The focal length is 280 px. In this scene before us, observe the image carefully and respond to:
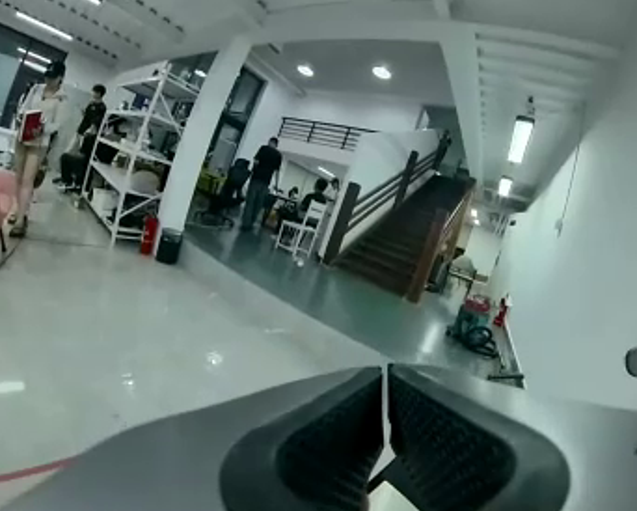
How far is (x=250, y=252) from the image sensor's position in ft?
11.468

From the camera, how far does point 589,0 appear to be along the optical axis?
79.0cm

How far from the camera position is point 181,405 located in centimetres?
129.5

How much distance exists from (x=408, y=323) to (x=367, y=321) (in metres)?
0.526

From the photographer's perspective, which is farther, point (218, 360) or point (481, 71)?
point (481, 71)

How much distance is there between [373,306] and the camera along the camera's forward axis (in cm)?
286.2

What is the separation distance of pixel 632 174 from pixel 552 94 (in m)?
1.752

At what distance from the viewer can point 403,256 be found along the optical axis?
167.35 inches

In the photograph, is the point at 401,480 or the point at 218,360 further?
the point at 218,360

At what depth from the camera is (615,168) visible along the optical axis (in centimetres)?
95.9

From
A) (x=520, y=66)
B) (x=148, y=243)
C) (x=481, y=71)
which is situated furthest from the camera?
(x=148, y=243)

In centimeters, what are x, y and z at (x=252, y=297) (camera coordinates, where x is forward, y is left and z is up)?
(246.7, 57.0, -36.0)

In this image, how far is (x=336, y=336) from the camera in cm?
200.6

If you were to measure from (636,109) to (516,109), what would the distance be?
195.6cm

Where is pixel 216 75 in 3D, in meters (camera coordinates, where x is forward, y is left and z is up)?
(2.856, 1.236, 1.988)

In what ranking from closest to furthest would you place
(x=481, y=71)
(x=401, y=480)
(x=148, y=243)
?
(x=401, y=480) < (x=481, y=71) < (x=148, y=243)

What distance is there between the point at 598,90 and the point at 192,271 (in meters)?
4.202

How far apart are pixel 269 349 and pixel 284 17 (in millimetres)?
3085

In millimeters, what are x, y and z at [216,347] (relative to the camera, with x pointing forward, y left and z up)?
(1881, 687, -614)

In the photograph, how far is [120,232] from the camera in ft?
9.930

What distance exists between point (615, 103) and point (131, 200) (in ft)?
15.168

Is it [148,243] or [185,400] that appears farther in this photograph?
[148,243]

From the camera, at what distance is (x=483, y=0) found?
1291 mm
